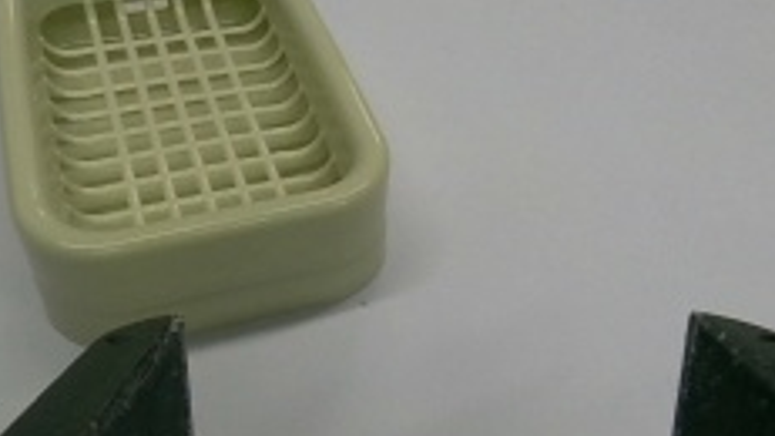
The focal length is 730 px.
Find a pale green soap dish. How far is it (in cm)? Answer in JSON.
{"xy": [199, 152], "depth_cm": 19.0}
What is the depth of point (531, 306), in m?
0.187
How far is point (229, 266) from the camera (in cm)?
16.2
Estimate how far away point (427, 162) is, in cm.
21.6
